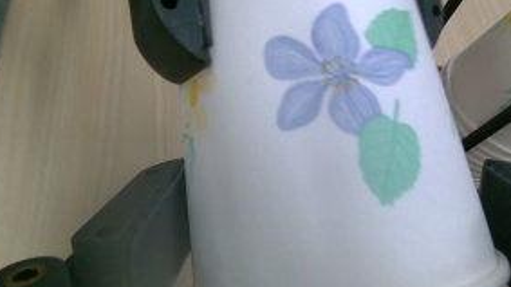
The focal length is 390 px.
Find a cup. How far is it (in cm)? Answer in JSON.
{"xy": [345, 253], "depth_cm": 6.3}
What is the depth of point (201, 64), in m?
0.071
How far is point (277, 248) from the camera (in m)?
0.065
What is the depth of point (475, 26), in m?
0.332
